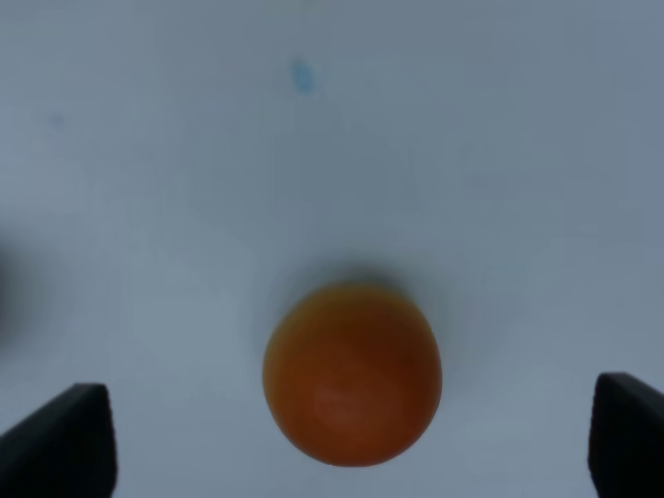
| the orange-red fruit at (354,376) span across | 6.4 cm |
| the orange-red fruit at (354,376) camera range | 21.2 cm |
